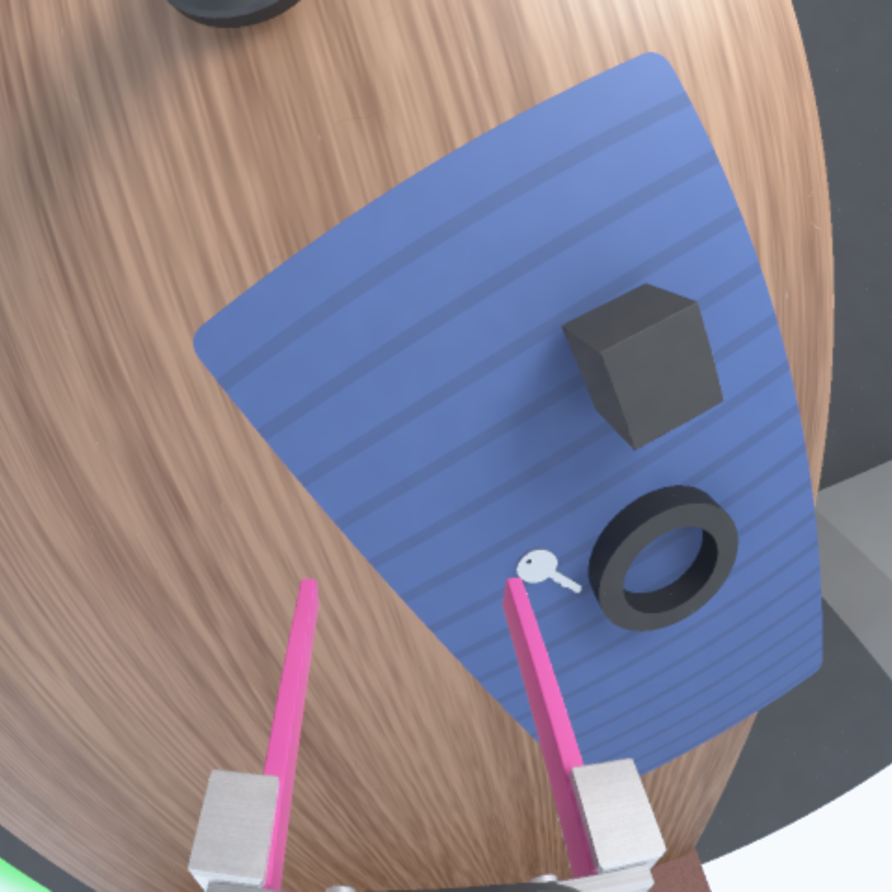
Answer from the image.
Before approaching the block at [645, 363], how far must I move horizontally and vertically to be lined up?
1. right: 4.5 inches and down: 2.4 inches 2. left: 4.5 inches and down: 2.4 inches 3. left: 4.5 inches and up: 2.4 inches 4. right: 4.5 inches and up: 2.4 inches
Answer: 4
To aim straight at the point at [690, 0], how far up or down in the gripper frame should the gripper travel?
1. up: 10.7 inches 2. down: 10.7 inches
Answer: 1
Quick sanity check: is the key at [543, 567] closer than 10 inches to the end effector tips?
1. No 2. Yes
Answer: 2
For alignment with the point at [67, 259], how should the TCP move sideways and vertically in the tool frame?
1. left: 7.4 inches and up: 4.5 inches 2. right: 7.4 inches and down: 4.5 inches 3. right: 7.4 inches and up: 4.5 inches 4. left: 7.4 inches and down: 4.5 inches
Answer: 1
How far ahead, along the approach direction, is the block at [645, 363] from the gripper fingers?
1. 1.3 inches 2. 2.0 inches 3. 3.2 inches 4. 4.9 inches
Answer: 3
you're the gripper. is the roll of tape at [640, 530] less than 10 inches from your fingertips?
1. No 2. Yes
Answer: 2
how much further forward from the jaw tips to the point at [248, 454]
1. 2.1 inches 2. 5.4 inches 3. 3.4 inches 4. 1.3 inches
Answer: 2
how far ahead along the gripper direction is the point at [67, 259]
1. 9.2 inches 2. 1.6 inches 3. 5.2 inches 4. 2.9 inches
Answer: 3
